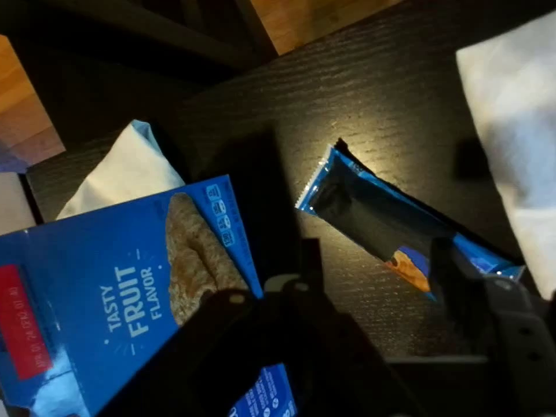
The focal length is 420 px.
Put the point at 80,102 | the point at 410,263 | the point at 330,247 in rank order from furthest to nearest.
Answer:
the point at 80,102 → the point at 330,247 → the point at 410,263

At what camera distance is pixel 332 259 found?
29.3cm

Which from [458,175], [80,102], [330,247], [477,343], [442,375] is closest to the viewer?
[442,375]

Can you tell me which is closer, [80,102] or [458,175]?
[458,175]

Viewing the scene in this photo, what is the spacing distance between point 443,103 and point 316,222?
112 mm

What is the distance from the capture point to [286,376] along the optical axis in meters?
0.330

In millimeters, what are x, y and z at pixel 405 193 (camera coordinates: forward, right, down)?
(257, 78, -9)

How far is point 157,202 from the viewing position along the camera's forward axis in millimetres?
256

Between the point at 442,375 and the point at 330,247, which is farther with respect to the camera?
the point at 330,247

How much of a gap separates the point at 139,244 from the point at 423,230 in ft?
0.545

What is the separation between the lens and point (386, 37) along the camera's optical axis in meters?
0.236

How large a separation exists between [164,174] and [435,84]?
0.200m

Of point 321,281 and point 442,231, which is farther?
point 442,231

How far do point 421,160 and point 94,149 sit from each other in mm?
286

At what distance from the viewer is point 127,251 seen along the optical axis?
23.7 cm

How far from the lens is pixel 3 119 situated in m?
1.818

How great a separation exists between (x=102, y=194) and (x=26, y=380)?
0.606ft

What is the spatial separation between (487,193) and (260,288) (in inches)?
6.88

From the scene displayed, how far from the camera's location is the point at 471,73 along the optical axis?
202 mm

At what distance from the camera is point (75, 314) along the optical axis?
21.1 cm

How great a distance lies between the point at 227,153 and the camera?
1.026 ft

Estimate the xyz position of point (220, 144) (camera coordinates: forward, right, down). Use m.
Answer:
(0.314, -0.042, -0.047)

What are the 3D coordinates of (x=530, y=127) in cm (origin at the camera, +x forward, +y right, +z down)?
(19.8, 12.1, -3.9)
